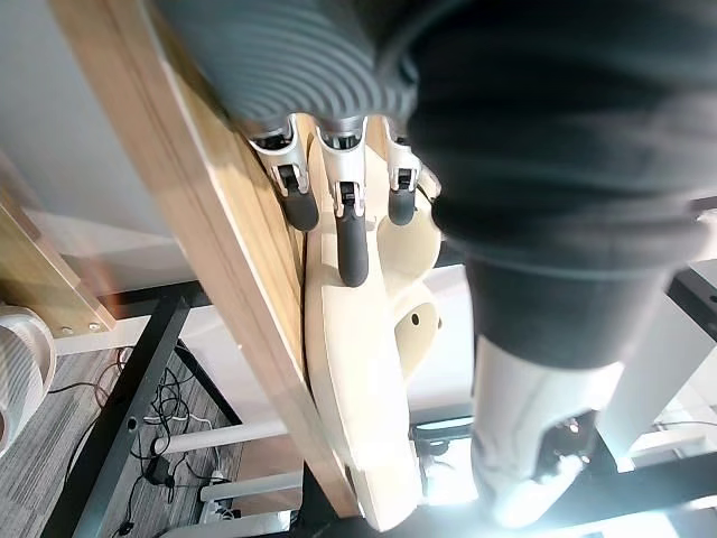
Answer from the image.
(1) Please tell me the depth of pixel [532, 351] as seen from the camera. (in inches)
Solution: 2.4 in.
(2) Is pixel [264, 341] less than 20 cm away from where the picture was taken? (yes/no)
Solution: Yes.
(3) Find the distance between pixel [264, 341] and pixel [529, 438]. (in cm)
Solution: 6.7 cm.
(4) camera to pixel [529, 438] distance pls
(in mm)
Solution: 71 mm.
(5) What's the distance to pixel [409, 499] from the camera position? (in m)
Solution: 0.160 m.
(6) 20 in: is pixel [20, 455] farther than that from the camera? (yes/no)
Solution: Yes.
